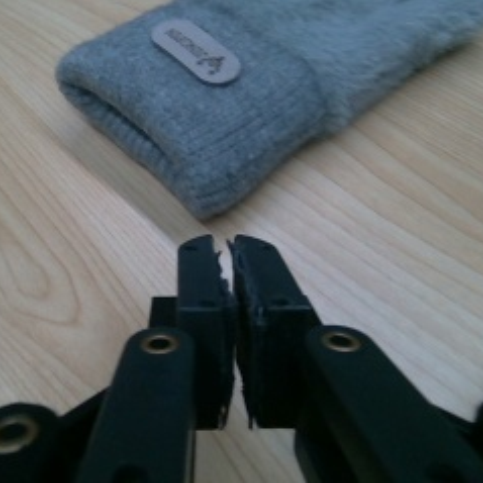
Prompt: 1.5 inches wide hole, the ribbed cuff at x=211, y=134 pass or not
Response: No

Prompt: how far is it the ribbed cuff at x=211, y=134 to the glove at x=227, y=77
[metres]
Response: That's roughly 0.023 metres.

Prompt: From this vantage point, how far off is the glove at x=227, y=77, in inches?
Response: It's 6.0 inches away.

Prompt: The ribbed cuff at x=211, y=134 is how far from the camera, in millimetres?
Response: Roughly 145 millimetres.

